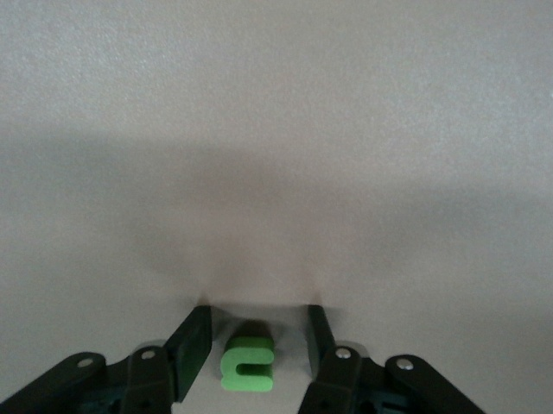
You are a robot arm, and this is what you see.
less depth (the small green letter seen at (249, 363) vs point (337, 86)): point (337, 86)
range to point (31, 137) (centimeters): 13
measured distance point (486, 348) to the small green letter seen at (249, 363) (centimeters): 11
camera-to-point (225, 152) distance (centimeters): 14
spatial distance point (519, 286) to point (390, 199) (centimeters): 7
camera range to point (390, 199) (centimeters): 14
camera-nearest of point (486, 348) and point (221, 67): point (221, 67)
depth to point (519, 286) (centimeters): 15
